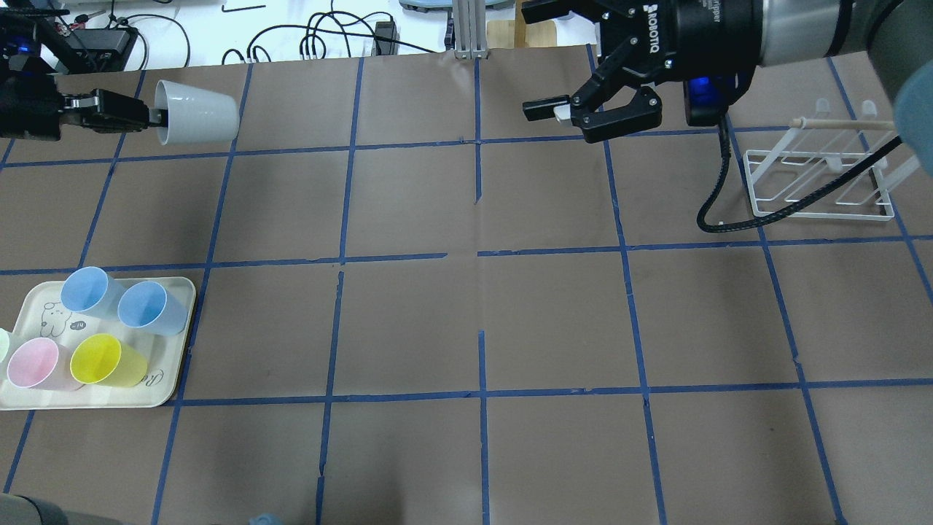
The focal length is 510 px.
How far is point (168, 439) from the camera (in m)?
0.782
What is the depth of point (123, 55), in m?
1.230
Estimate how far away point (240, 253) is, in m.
0.908
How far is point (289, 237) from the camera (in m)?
0.916
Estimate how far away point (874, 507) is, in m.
0.697
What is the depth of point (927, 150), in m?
0.269
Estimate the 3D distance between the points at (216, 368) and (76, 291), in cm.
26.5
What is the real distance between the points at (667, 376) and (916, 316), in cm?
41.2
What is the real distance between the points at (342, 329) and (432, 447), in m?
0.239
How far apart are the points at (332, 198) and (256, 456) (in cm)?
45.3
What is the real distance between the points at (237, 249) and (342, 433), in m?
0.387
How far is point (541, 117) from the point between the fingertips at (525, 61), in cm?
5.8
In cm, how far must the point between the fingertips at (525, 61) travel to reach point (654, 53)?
10.3
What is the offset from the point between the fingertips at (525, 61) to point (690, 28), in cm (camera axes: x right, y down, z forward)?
10.6, 0.6, -7.4
